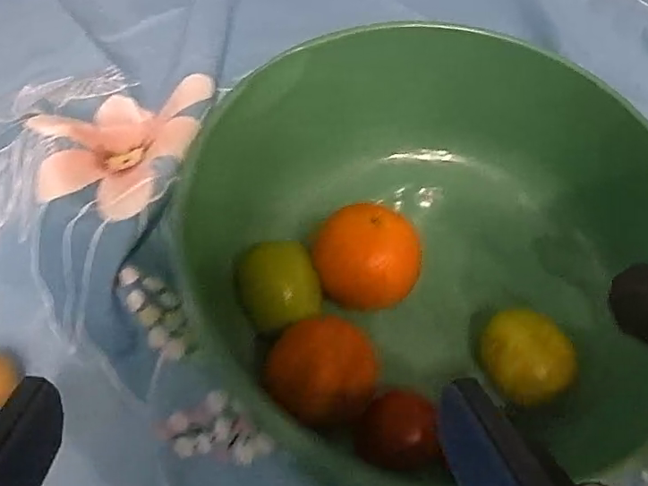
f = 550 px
Consider the darker orange seen at x=321, y=370. Is the yellow-green fruit seen at x=525, y=354 to its right or its left in the image?

right

State whether the darker orange seen at x=321, y=370 lies to the right or left of the green bowl seen at x=442, y=120 as seen in the image.

left

In terms of width, is the brighter orange seen at x=366, y=256 smaller than 2.1 centimetres?

no

